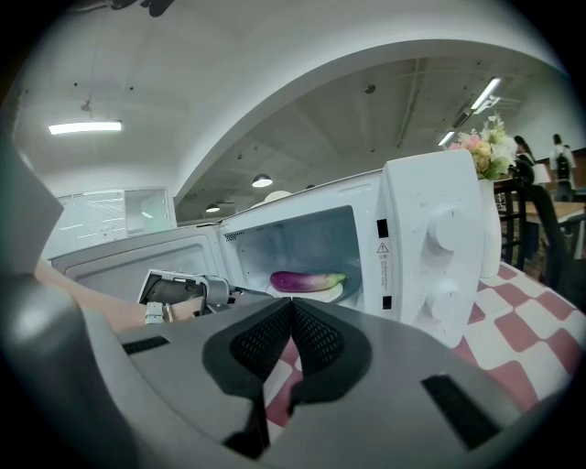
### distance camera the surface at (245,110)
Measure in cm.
Depth: 108.6 centimetres.

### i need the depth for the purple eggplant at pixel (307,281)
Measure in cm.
The depth is 27.5 centimetres.

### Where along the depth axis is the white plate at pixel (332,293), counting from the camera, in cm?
The white plate at pixel (332,293) sits about 25.0 centimetres away.

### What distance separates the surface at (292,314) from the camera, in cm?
About 9.7 centimetres.

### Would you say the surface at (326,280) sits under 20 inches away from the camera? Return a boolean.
True

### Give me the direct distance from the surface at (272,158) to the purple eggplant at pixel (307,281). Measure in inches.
It's about 162.0 inches.

